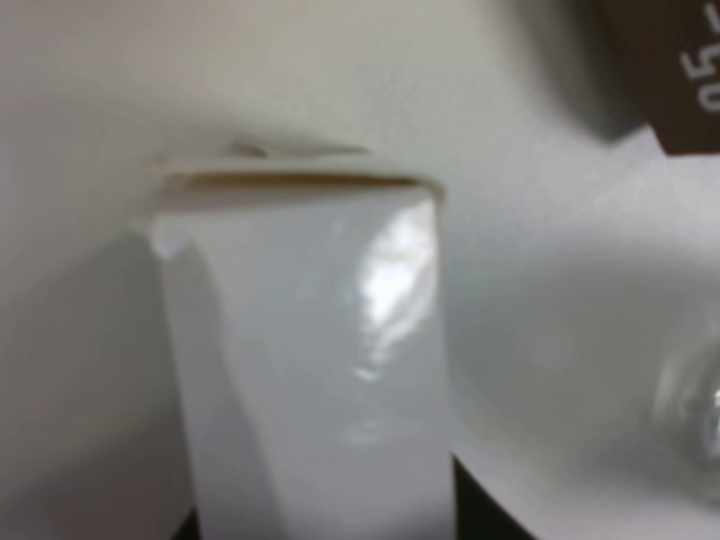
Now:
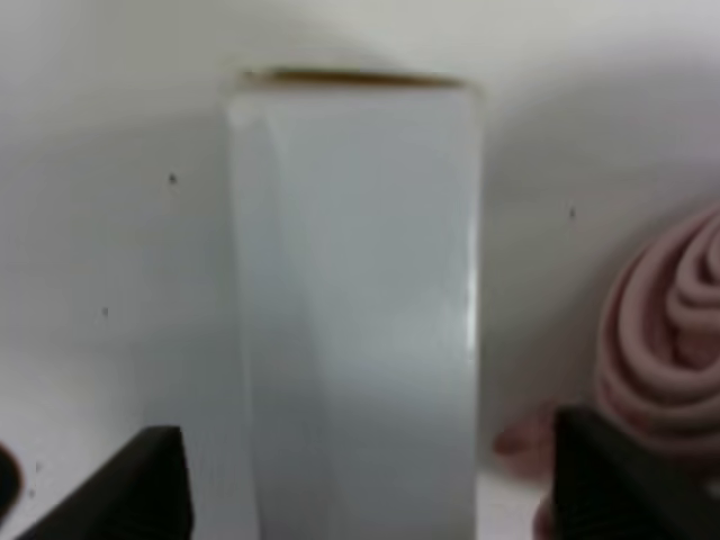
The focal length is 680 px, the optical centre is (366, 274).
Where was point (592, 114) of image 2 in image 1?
out of view
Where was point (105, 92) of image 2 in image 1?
out of view
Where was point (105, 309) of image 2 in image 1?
out of view
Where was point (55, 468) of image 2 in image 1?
out of view
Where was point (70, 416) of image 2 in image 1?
out of view
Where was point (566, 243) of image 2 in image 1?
out of view
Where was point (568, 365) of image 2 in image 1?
out of view
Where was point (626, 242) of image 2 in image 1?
out of view
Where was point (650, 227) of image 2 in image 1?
out of view
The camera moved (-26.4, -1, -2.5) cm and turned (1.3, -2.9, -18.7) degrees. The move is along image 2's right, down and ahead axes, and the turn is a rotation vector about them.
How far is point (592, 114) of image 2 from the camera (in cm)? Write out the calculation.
Same point in image 1: out of view, so can't triangulate
Estimated depth ≈ 14.4 cm
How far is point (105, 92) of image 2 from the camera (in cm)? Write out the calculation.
Same point in image 1: out of view, so can't triangulate
Estimated depth ≈ 14.1 cm
